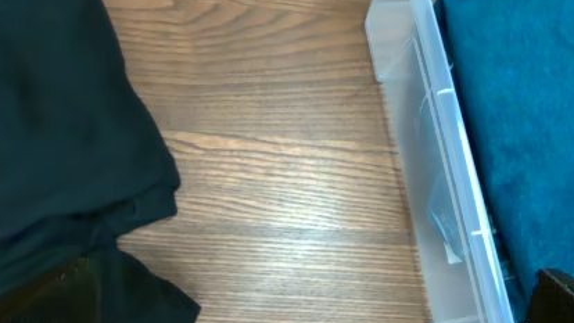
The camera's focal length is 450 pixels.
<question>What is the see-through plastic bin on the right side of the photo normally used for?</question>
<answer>It is normally used for storing or carrying things.</answer>
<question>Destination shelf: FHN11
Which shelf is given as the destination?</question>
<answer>Shelf FHN11</answer>
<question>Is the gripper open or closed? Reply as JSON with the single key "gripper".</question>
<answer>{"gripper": "open"}</answer>
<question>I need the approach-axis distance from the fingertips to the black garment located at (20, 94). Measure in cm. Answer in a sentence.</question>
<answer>Projected onto the approach axis, the distance from the fingertips to the black garment located at (20, 94) comes to 20.7 centimeters.</answer>
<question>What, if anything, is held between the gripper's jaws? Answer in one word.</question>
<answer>Nothing</answer>
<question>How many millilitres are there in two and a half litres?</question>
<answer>2,500 millilitres</answer>
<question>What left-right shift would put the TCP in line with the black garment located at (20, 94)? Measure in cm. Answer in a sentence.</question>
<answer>Compared with the fingertips, the black garment located at (20, 94) sits off to the side by 19.7 centimeters to the left.</answer>
